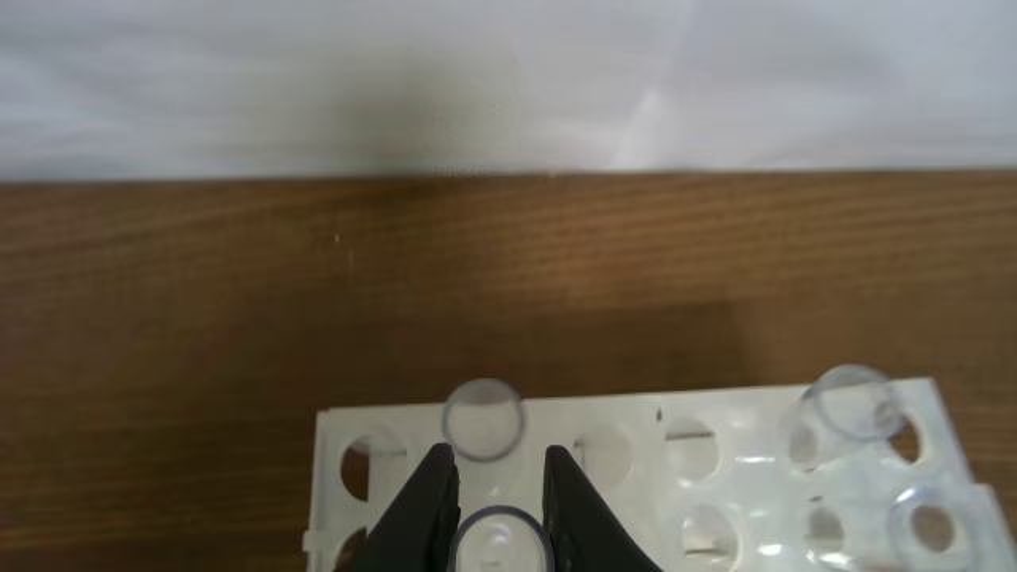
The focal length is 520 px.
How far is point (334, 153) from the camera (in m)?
0.264
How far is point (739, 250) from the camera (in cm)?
27.5
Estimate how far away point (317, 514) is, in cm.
13.5
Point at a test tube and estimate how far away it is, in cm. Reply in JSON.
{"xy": [846, 415], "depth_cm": 12.4}
